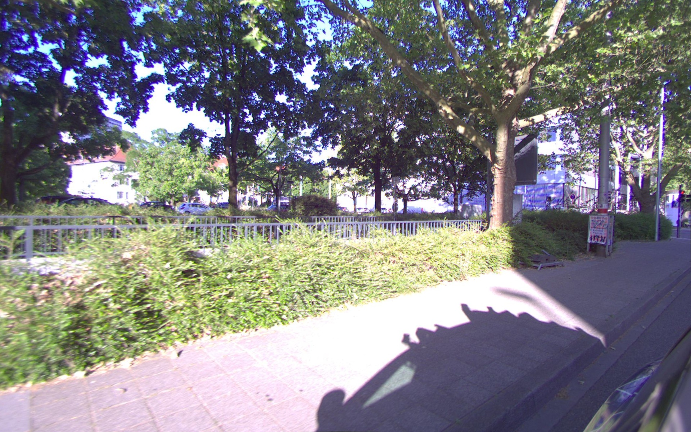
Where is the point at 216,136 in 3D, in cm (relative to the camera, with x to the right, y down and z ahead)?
(-617, -358, 1770)

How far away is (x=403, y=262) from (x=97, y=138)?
21020mm

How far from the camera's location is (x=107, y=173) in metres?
67.8

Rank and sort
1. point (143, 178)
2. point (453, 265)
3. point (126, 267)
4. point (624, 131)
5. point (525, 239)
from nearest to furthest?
point (126, 267)
point (453, 265)
point (525, 239)
point (624, 131)
point (143, 178)

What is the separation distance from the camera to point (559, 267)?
828 cm

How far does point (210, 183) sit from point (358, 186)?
18.4 metres

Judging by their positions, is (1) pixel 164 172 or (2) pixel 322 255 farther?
(1) pixel 164 172

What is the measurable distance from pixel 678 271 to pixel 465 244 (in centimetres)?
570

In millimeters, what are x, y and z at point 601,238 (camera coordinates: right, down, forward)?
(8118, 806, 11131)

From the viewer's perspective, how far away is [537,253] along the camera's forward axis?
8.52 metres

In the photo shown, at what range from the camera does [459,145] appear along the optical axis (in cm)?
2066

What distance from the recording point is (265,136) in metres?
28.6

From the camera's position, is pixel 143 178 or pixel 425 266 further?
pixel 143 178

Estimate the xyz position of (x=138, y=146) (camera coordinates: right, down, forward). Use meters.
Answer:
(-37.43, -11.65, 65.91)

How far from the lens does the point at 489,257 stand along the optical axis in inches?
303

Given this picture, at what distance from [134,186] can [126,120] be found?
64078mm

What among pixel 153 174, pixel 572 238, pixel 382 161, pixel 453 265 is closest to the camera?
pixel 453 265

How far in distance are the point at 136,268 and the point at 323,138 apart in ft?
66.2

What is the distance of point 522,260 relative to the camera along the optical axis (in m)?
8.57

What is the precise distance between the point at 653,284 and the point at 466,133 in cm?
528

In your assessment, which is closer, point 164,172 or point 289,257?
point 289,257

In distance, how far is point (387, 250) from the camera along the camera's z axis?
235 inches

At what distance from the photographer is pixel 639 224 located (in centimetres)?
1959
